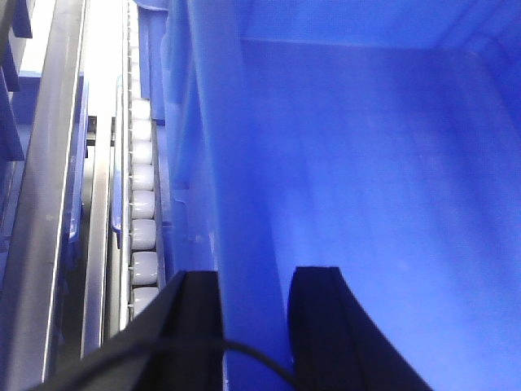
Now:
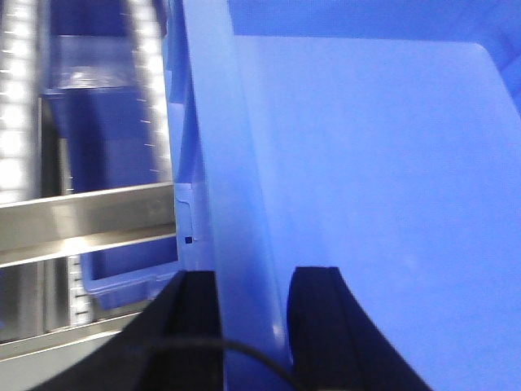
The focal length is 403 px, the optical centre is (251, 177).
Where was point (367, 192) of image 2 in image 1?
[364, 206]
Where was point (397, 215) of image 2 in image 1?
[395, 229]
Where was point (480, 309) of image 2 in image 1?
[478, 323]
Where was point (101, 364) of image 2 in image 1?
on the gripper
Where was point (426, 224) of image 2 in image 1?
[424, 238]
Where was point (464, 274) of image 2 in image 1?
[462, 287]
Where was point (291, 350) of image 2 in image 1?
on the gripper
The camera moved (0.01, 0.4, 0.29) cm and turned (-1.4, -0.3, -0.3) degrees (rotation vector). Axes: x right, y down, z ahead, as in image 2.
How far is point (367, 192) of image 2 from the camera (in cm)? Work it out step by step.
In image 1: (364, 206)
Lens distortion: small
Without the rotation = (364, 206) rotated by (1.4, 0.3, 0.3) degrees = (366, 197)
Disparity in y = 197 − 192 = 5 px, too small to triangulate
Depth by eye ≈ 29.7 cm
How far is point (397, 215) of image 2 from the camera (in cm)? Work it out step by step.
In image 1: (395, 229)
Lens distortion: small
Without the rotation = (395, 229) rotated by (1.4, 0.3, 0.3) degrees = (397, 220)
Disparity in y = 220 − 215 = 5 px, too small to triangulate
Depth by eye ≈ 29.4 cm
